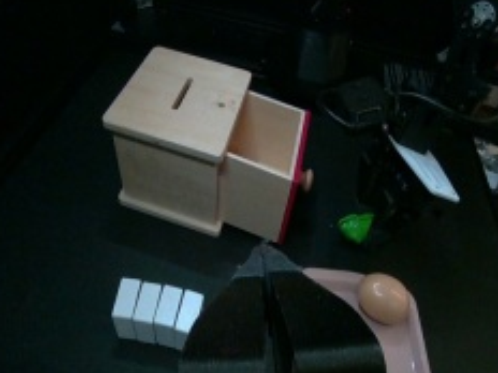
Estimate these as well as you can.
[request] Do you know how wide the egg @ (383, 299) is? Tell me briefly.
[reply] For the egg @ (383, 299), the width is 5.0 cm.
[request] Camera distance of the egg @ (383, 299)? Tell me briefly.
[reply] The z-distance from the camera to the egg @ (383, 299) is 35.9 cm.
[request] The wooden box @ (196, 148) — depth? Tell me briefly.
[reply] Along the camera's viewing axis, the wooden box @ (196, 148) is 35.9 cm out.
